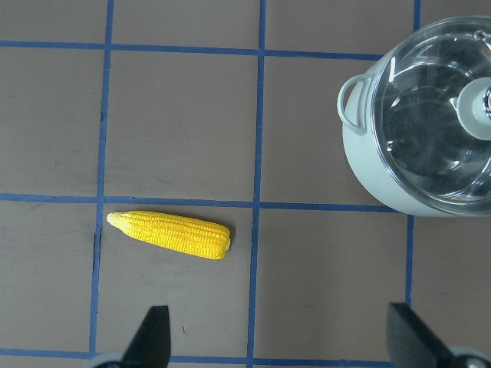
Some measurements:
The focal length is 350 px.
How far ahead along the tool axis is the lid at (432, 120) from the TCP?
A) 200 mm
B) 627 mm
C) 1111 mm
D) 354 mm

D

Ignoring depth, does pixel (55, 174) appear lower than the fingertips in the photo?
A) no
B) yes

A

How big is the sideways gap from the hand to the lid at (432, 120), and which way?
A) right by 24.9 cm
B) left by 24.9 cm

A

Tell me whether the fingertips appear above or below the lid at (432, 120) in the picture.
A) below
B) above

A

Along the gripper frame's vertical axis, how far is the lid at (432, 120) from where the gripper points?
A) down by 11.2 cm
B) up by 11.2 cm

B

